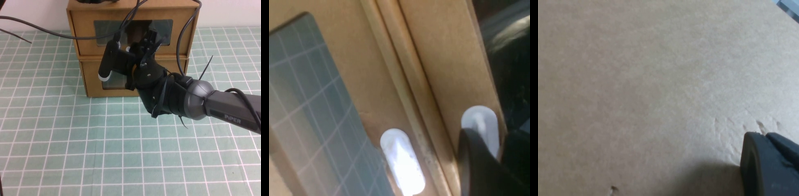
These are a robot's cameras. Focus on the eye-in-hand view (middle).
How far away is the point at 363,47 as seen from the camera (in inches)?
4.58

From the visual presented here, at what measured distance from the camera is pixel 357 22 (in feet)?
0.37

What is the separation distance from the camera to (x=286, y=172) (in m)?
0.17

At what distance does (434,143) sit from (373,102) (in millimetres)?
37

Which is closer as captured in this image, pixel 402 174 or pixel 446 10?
pixel 446 10

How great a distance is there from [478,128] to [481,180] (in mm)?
49

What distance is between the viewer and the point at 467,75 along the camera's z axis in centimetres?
11.0

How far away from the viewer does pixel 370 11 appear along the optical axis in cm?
10.8

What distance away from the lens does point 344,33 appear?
11.7cm

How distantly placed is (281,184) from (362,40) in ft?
0.38

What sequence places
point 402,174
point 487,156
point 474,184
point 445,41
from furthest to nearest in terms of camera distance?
point 402,174, point 445,41, point 487,156, point 474,184

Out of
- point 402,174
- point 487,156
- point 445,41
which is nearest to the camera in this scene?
point 487,156

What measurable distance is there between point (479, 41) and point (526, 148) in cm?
4.6

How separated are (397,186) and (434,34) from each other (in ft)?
0.28

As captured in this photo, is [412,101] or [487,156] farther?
[412,101]

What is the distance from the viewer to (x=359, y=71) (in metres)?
0.12

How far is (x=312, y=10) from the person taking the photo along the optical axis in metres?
0.12

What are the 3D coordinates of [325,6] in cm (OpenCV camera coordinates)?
(-3.3, -4.3, 11.5)

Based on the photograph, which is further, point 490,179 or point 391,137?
point 391,137

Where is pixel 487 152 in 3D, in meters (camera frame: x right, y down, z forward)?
(0.032, 0.018, 0.088)

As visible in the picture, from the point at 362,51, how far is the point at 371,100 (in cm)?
2.5

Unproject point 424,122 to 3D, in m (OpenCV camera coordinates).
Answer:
(0.014, 0.011, 0.121)

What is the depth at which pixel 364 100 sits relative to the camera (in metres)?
0.13
